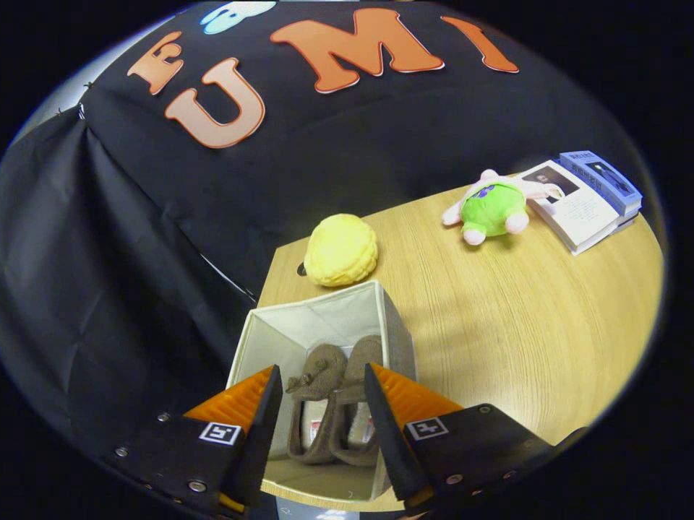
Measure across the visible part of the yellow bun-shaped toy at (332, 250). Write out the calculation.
Real size ≈ 13.8 cm
Edge pixels: (306, 250), (377, 250)
Size in pixels = 377 - 306 = 71 px
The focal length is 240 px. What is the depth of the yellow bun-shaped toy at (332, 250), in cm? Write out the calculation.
Distance = focal length · real size / size in pixels = 240 · 13.8 / 71 = 46.6 cm
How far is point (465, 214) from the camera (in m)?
0.371
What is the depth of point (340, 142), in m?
0.538
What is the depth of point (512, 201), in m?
0.276
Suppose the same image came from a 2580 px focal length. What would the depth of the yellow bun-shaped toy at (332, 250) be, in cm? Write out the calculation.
Distance = focal length · real size / size in pixels = 2580 · 13.8 / 71 = 501.5 cm
